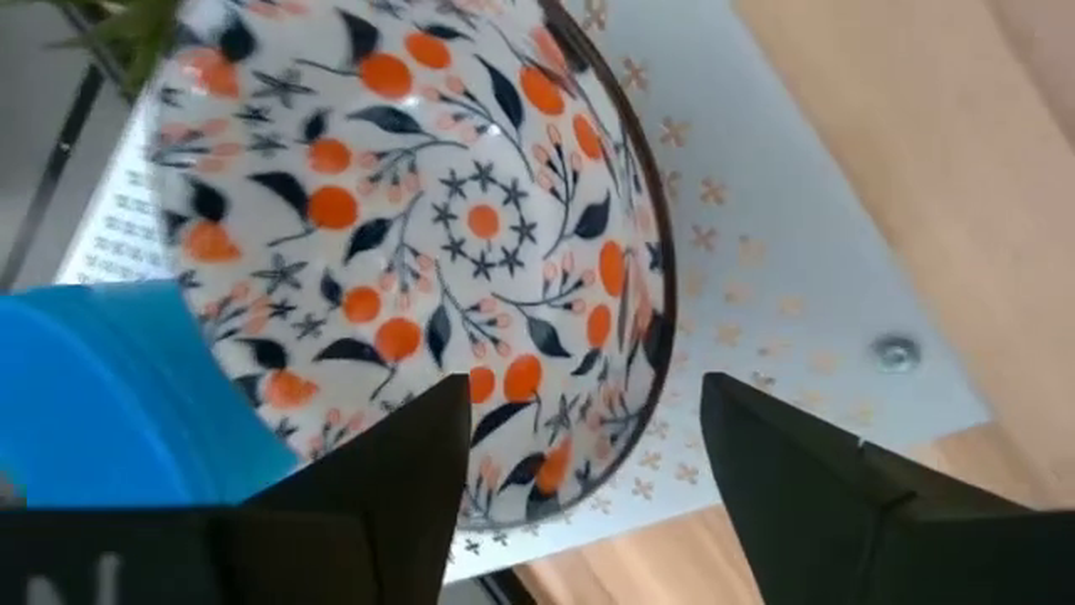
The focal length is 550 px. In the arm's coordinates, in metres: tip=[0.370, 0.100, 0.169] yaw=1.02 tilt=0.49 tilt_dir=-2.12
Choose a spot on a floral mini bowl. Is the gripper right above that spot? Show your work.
Floral mini bowl: pixel (415, 212)
Spot straight below the gripper: (652, 335)
Offset right in the picture ≈ -0.065 m
Offset up in the picture ≈ 0.029 m
Picture right, in the arm's axes = (cos(yaw), sin(yaw)) = (cos(1.02), sin(1.02)) = (0.523, 0.852)
Picture up, in the arm's axes = (-sin(yaw), cos(yaw)) = (-0.852, 0.523)
Move = offset right × picture right + offset up × picture up = -0.065 × (0.523, 0.852) + 0.029 × (-0.852, 0.523) = (-0.059, -0.040) m
Target = tip + move = (0.370, 0.100) + (-0.059, -0.040) = (0.311, 0.060) m
Distance to move = √((-0.059)² + (-0.040)²) = 0.071 m
Lined up (within 0.02 m)? 0.071 ≥ 0.02, so no
